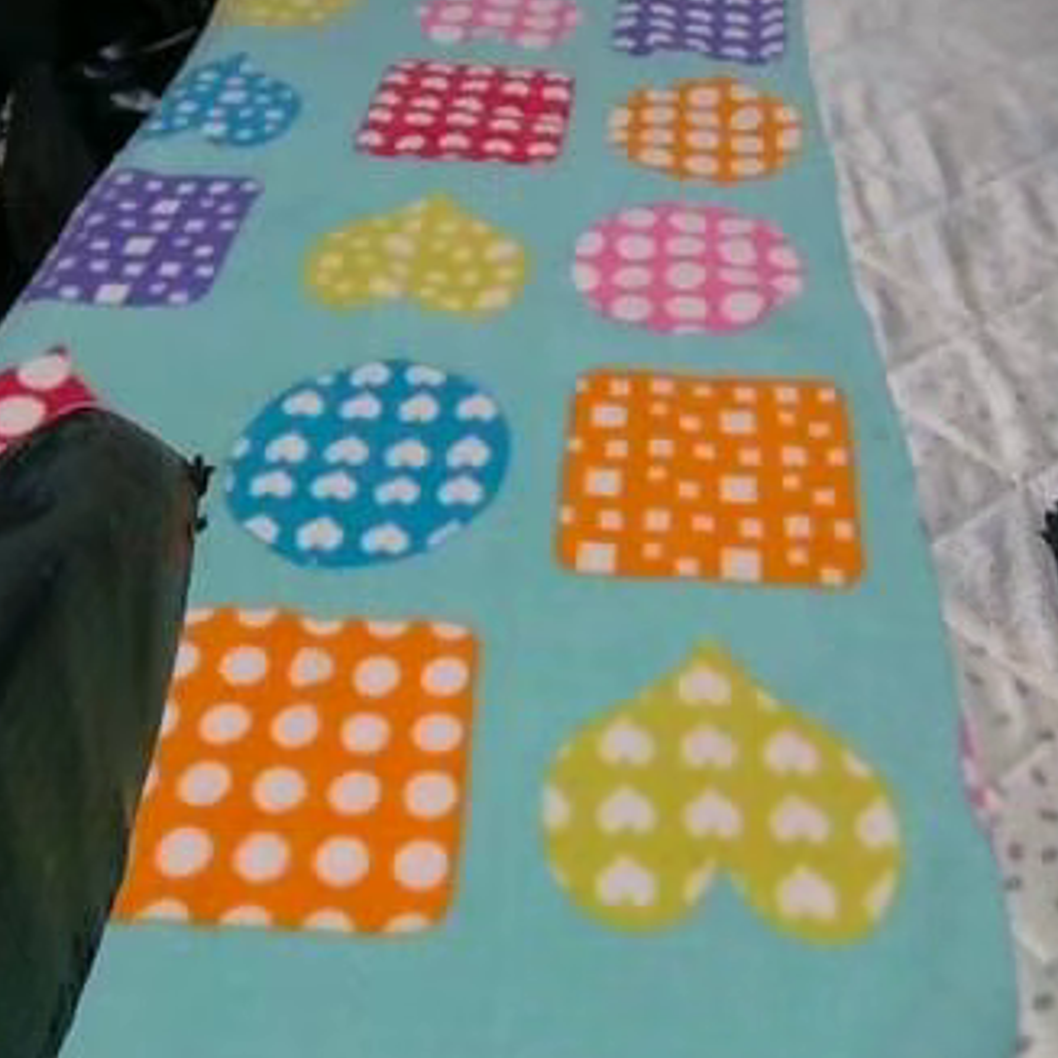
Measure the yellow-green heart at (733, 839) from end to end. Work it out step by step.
Physical size: about 12.3 cm
Edge pixels: (585, 728), (862, 936)
Size in pixels = sqrt((862 - 585)^2 + (936 - 728)^2) = 346 px
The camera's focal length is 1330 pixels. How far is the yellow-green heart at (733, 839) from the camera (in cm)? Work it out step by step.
Depth = focal length * physical size / size in pixels = 1330 * 12.3 / 346 = 47.3 cm
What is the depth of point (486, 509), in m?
0.60
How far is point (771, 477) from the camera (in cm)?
62.2
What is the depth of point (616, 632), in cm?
54.9
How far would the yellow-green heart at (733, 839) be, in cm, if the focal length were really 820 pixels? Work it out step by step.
Depth = focal length * physical size / size in pixels = 820 * 12.3 / 346 = 29.2 cm
